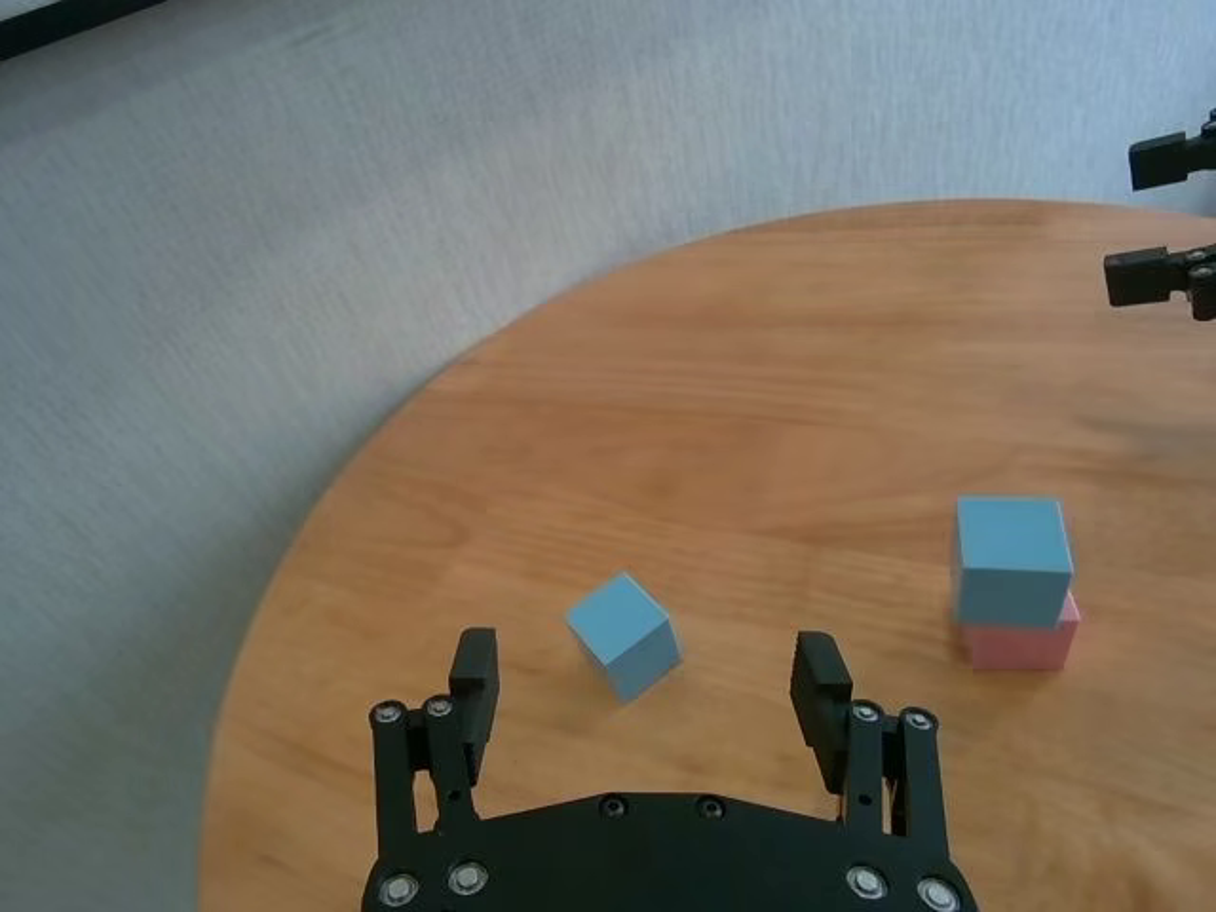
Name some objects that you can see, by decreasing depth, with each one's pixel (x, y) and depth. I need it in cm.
blue cube: [629, 637]; 27.4 cm
pink cube: [990, 646]; 25.2 cm
blue cube: [1013, 561]; 22.3 cm

